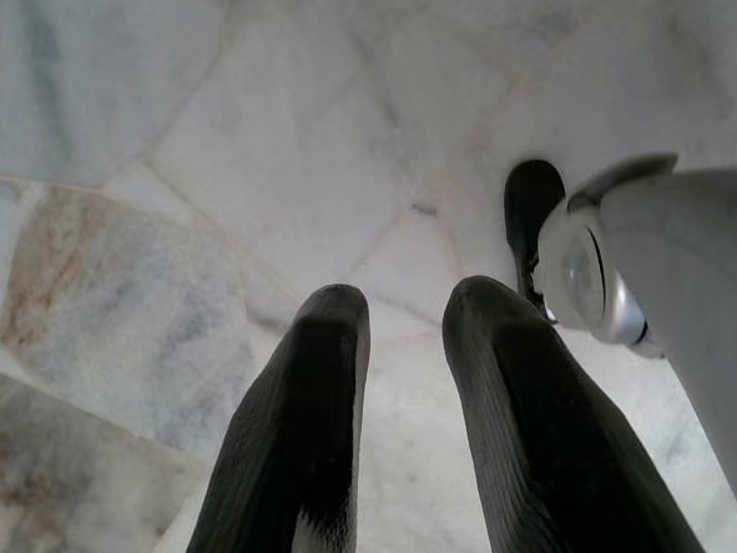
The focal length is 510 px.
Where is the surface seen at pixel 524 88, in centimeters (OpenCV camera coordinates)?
(18.7, -22.7, 60.7)

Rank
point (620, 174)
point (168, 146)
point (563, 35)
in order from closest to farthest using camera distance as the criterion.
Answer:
point (620, 174) → point (563, 35) → point (168, 146)

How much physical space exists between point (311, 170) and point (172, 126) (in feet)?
0.67

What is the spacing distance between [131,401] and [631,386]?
70.7 centimetres

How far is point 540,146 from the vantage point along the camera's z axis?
614 millimetres

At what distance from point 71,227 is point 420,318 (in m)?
0.53

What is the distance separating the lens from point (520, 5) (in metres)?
0.59

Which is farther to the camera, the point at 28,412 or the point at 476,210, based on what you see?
the point at 28,412

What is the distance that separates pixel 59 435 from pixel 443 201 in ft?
2.32

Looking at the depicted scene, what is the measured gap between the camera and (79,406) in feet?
2.61

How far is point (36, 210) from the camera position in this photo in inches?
29.71

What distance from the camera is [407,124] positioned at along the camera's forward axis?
2.080 feet

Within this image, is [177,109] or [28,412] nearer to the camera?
[177,109]

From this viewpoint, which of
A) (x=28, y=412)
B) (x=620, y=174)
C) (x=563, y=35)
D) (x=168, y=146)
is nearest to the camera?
(x=620, y=174)

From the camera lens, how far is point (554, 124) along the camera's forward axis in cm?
60.7

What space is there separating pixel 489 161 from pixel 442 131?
7.0cm

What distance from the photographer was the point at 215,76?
666 millimetres

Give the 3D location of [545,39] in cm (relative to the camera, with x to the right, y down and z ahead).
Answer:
(21.0, -28.1, 59.5)

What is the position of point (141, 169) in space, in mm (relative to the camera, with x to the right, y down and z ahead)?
(-319, -151, 709)

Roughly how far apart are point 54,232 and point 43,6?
318mm

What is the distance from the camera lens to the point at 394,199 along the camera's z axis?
0.65 metres

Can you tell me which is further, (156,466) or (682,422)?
(156,466)

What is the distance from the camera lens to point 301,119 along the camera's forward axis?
0.66 meters
